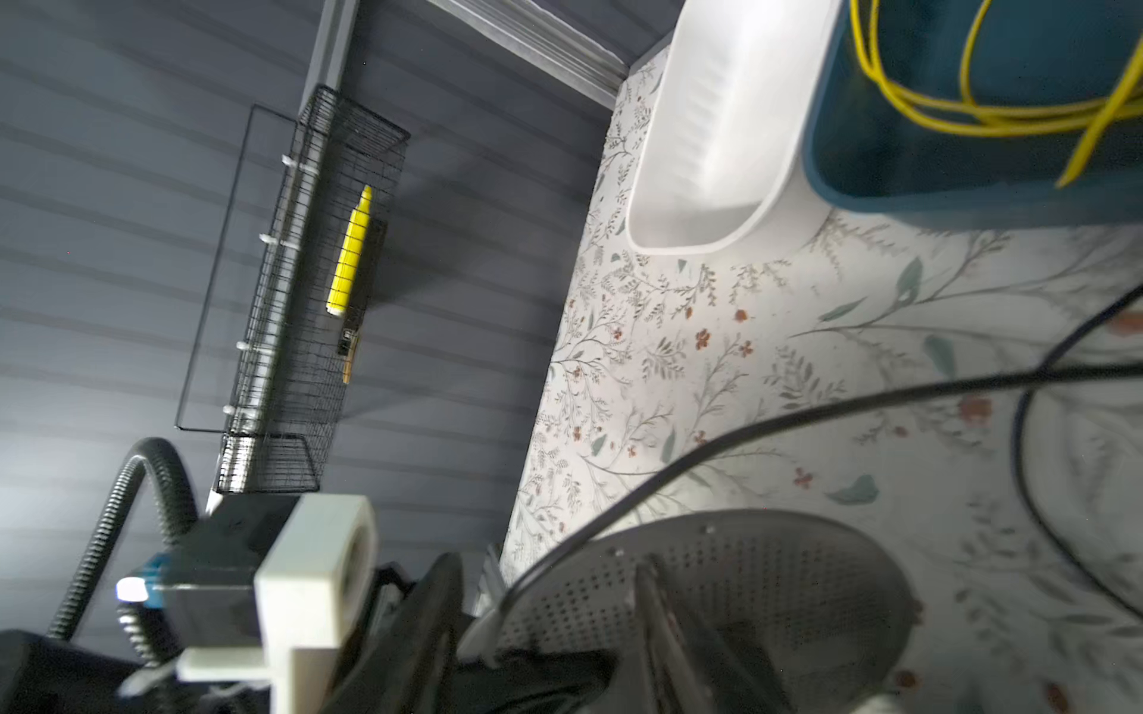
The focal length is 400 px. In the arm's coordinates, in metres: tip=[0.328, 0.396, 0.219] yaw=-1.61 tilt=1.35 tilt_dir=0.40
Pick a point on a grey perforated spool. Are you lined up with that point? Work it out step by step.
Grey perforated spool: pixel (787, 578)
Where the gripper would land, going straight down: (847, 597)
Error right in the image ≈ -0.004 m
Error up in the image ≈ 0.005 m
Image right, in the arm's axes = (cos(yaw), sin(yaw)) = (cos(-1.61), sin(-1.61)) = (-0.039, -0.999)
Image up, in the arm's axes = (-sin(yaw), cos(yaw)) = (0.999, -0.039)
Move = error right × image right + error up × image up = -0.004 × (-0.039, -0.999) + 0.005 × (0.999, -0.039) = (0.005, 0.004) m
Goal = tip + move = (0.328, 0.396) + (0.005, 0.004) = (0.333, 0.400) m
Distance to move = √(0.005² + 0.004²) = 0.006 m
Lined up (within 0.02 m)? 0.006 < 0.02, so yes
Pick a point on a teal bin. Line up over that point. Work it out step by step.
Teal bin: pixel (918, 165)
Where the gripper would land, going straight down: (847, 597)
Error right in the image ≈ 0.081 m
Error up in the image ≈ 0.186 m
Image right, in the arm's axes = (cos(yaw), sin(yaw)) = (cos(-1.61), sin(-1.61)) = (-0.039, -0.999)
Image up, in the arm's axes = (-sin(yaw), cos(yaw)) = (0.999, -0.039)
Move = error right × image right + error up × image up = 0.081 × (-0.039, -0.999) + 0.186 × (0.999, -0.039) = (0.183, -0.088) m
Goal = tip + move = (0.328, 0.396) + (0.183, -0.088) = (0.511, 0.308) m
Distance to move = √(0.183² + (-0.088)²) = 0.203 m
Lined up already (within 0.02 m)? 0.203 ≥ 0.02, so no
